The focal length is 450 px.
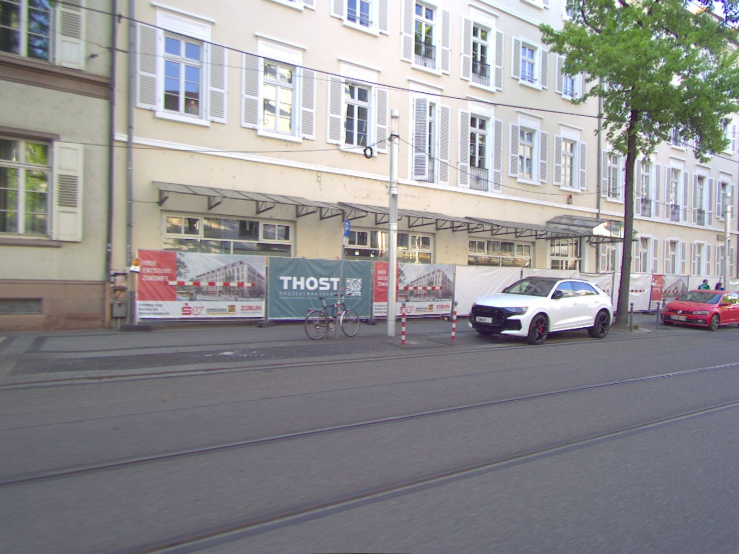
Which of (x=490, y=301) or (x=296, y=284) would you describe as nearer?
(x=490, y=301)

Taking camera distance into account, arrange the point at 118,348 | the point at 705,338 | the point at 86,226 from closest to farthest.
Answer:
1. the point at 118,348
2. the point at 86,226
3. the point at 705,338

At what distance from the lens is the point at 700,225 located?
2802cm

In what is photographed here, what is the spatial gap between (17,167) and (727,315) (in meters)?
24.1

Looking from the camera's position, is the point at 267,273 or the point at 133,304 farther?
the point at 267,273

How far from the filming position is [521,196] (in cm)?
1965

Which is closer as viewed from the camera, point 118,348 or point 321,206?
point 118,348

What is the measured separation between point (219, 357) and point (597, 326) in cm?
1114

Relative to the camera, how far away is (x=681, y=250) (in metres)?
26.9

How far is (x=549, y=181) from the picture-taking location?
2072 centimetres

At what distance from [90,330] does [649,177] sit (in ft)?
88.3

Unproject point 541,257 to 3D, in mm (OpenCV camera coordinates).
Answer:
(7671, -826, 20400)

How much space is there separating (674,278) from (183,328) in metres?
25.1

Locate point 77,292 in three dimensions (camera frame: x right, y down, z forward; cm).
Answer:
(-733, 39, 1131)

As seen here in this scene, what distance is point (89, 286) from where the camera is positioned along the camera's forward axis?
11.5 m

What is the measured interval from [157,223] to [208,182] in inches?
70.7

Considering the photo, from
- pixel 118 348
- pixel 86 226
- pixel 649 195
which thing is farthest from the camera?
pixel 649 195

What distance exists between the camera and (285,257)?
1368cm

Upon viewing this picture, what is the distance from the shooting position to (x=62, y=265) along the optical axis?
11209mm

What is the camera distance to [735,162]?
99.4 feet

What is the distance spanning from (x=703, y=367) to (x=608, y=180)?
688 inches

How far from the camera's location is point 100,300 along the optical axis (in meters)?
11.6

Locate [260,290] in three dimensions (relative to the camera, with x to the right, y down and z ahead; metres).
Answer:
(-3.19, 0.39, 13.29)
